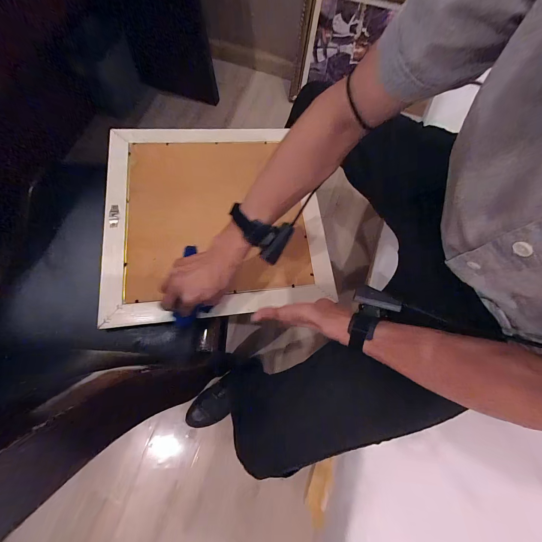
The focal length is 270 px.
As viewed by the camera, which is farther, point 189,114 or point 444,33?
point 189,114

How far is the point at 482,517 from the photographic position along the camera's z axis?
1.240 feet

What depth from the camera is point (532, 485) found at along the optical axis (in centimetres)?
38.6

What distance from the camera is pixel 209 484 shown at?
0.819 metres

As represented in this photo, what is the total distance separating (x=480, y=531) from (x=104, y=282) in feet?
2.286

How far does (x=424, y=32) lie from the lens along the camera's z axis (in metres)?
0.206

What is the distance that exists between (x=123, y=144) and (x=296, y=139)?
0.431 meters

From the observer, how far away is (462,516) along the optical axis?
0.380 m

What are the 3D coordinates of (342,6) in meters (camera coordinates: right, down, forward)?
(0.290, -1.066, 1.082)

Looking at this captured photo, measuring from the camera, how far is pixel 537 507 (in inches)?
14.95

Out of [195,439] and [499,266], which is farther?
[195,439]

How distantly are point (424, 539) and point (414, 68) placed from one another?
56.9 cm

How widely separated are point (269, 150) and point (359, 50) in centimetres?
94.0

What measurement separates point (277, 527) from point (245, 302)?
0.740 m

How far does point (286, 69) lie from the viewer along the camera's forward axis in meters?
1.446

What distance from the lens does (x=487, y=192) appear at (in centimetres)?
22.3

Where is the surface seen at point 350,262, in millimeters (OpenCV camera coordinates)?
(309, -33, 1049)

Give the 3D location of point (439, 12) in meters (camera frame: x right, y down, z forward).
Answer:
(0.121, -0.185, 0.192)

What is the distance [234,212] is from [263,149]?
0.971ft

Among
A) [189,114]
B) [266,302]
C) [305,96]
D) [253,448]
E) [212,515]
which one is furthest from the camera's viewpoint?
[189,114]

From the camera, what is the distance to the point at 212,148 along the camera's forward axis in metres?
0.610

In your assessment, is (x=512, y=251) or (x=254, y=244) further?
(x=254, y=244)

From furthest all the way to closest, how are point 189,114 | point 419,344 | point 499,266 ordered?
point 189,114
point 419,344
point 499,266
